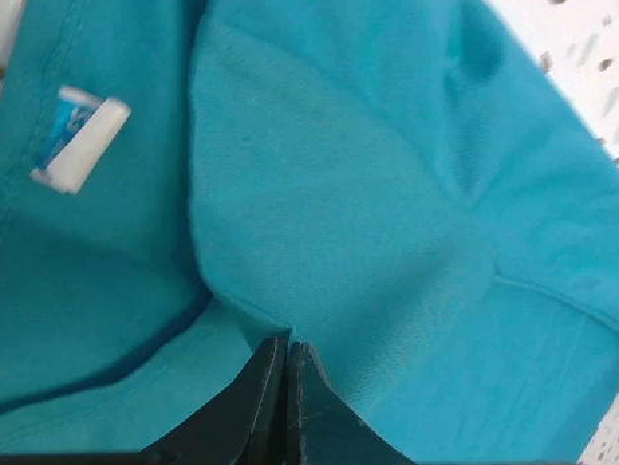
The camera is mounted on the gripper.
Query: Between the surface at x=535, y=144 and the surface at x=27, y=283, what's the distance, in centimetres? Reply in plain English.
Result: As the crow flies, the surface at x=535, y=144 to the surface at x=27, y=283 is 22.2 centimetres.
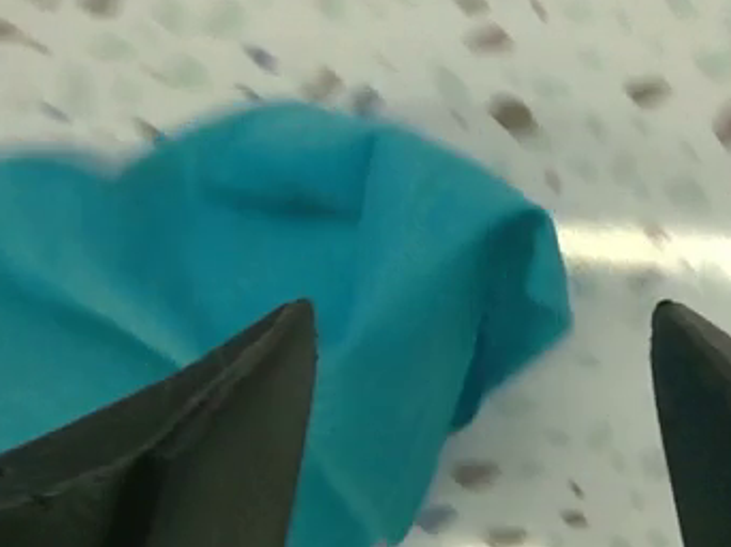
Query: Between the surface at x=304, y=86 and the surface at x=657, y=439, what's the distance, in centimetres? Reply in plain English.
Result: As the crow flies, the surface at x=304, y=86 to the surface at x=657, y=439 is 22.9 centimetres.
